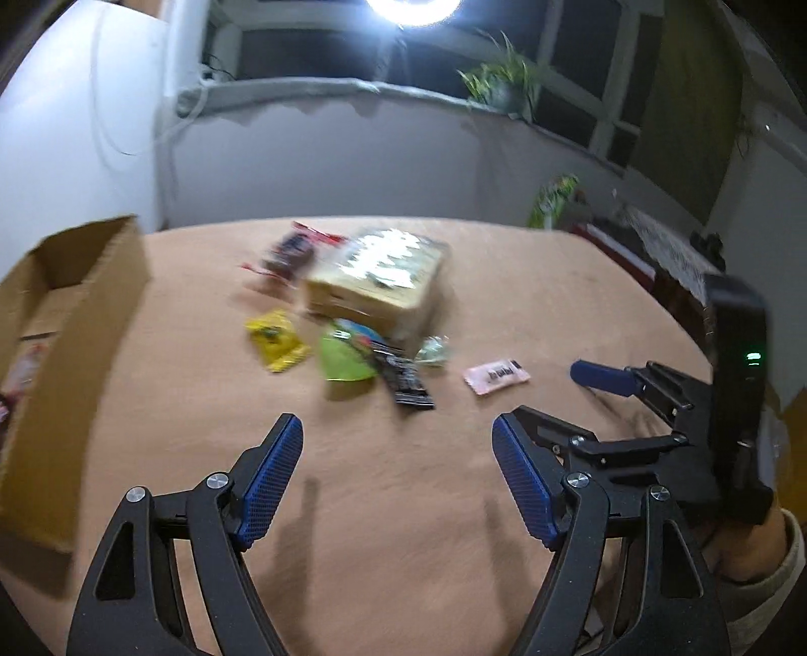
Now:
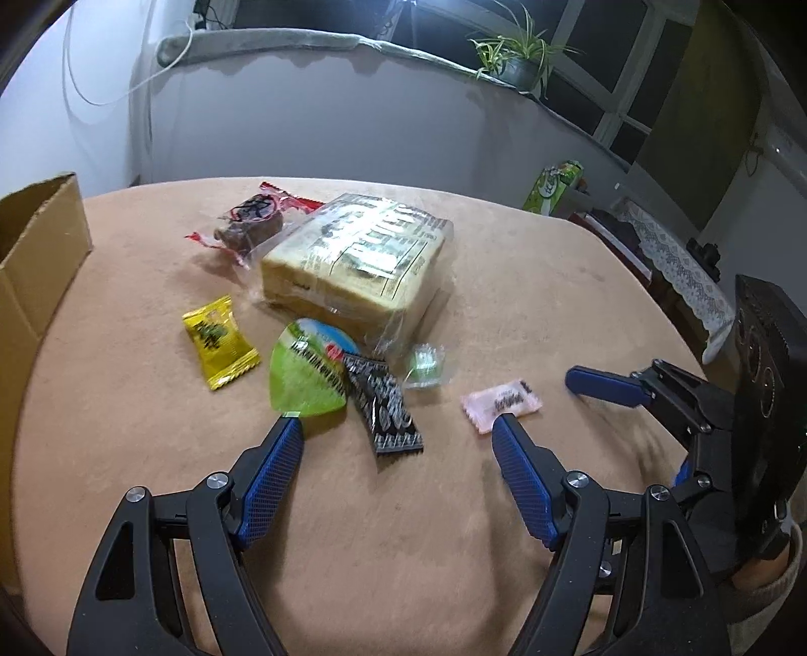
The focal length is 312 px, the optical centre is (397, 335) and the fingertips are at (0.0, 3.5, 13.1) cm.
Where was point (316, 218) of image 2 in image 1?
[342, 248]
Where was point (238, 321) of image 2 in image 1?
[290, 324]
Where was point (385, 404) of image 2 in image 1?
[403, 372]
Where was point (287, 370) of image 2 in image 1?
[333, 351]
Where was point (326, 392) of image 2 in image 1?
[361, 366]
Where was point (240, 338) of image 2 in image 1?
[293, 336]
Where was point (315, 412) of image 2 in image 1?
[353, 379]
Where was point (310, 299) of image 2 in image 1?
[345, 306]
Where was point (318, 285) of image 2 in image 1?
[349, 296]
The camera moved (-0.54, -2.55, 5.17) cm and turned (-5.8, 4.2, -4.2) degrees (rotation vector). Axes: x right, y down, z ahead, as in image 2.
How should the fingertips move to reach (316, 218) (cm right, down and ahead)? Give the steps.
Match in image 1: (342, 248)
Lens distortion: too large to triangulate
Depth by eye ≈ 17.4 cm
Right of the camera ≈ -4.9 cm
Down from the camera ≈ -7.1 cm
From the fingertips = (right, down, depth) − fingertips = (-4.9, -7.1, 17.4) − (0.0, 3.5, 13.1) = (-4.9, -10.6, 4.3) cm
Would closing now pinch that exact spot? no
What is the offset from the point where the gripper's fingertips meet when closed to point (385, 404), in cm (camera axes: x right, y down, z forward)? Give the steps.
Match in image 1: (403, 372)
Lens distortion: small
With the camera's turn undone = (403, 372) rotated by (5.8, -4.2, 4.2) degrees = (379, 340)
Parallax in y = 340 − 404 = -64 px
Pixels from centre = 340 − 335 = 5 px
Depth = (focal length × move down − pixels from centre × move ahead) / parallax = (312 × (-2.55) − 5 × 5.17) / (-64) = (-795.6 − 25.85) / (-64) = -821.45 / (-64) = 12.8 cm
Right of the camera = (x − centre x) × depth / focal length = (385 − 397) × 12.8 / 312 = -0.5 cm
Down from the camera = (y − centre y) × depth / focal length = (404 − 335) × 12.8 / 312 = 2.8 cm
From the fingertips = (right, down, depth) − fingertips = (-0.5, 2.8, 12.8) − (0.0, 3.5, 13.1) = (-0.5, -0.7, -0.3) cm
Would closing now pinch that exact spot? yes
